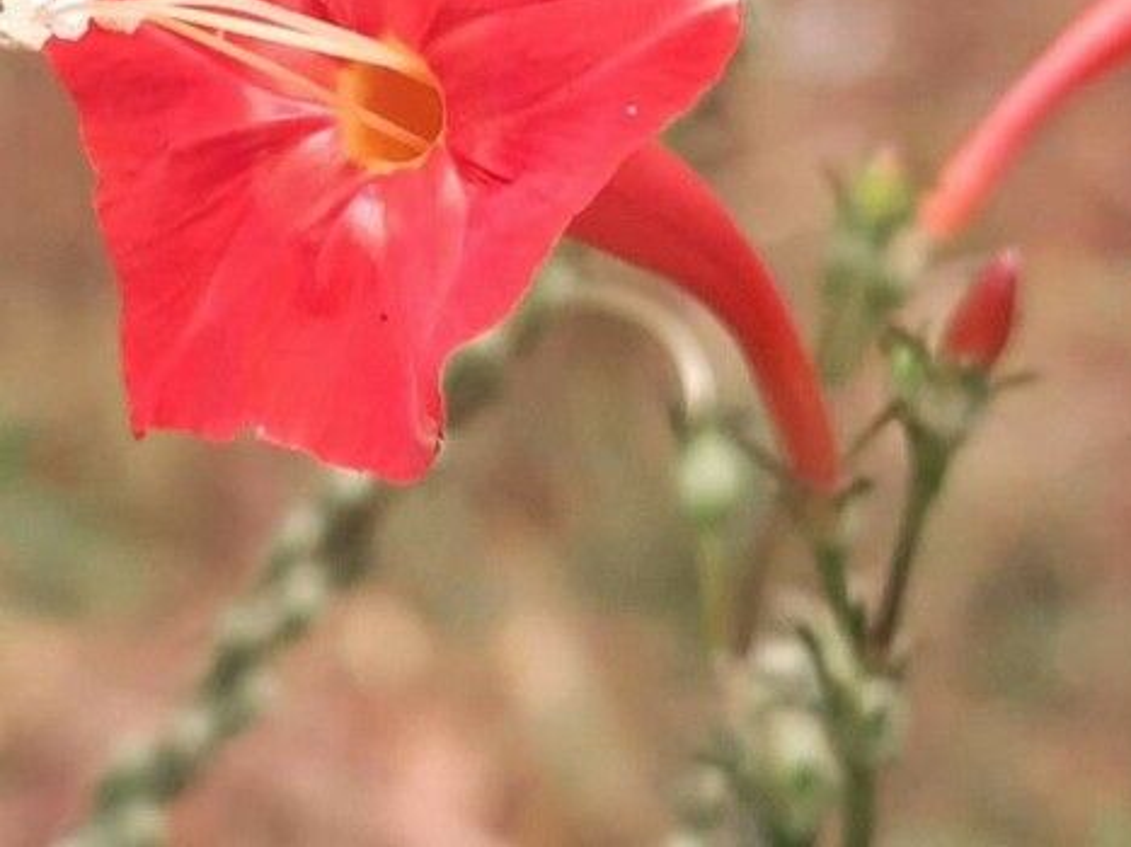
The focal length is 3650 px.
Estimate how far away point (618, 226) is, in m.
0.10
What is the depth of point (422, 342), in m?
0.10
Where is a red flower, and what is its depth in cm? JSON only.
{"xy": [364, 59], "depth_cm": 10.4}
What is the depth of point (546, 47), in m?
0.10
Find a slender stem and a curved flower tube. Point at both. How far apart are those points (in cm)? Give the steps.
Slender stem: pixel (909, 540), depth ≈ 10.8 cm
Curved flower tube: pixel (722, 284), depth ≈ 10.6 cm
Offset across the image ≈ 0.9 cm
Depth offset = 10.8 - 10.6 = 0.2 cm
Straight-line distance = √(offset across the image² + depth offset²) = √(0.9² + 0.2²) = 0.9 cm
